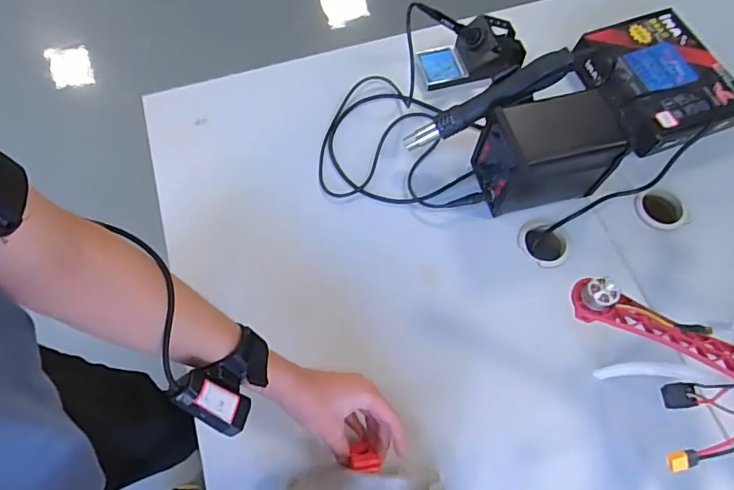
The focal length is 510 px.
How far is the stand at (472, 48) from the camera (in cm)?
81.3
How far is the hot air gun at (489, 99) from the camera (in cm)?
68.6
